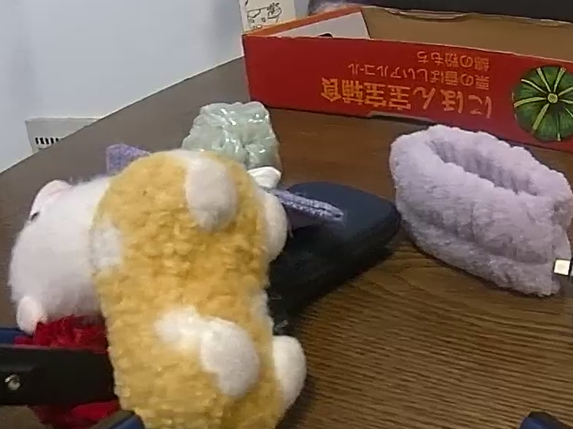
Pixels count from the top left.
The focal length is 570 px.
Someone behind the camera has a finger on the purple headband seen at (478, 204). Should I tell them to slide it left or right to reach the plush toy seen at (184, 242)?
A. right
B. left
-> B
Moving sideways, through which edge could the purple headband leave the frame after the shorter trip: left or right?
A. right
B. left
-> A
To spot the plush toy near the beginning of an edge-to-edge sweep of the photo, should the sweep begin at the left or right edge?
A. right
B. left
-> B
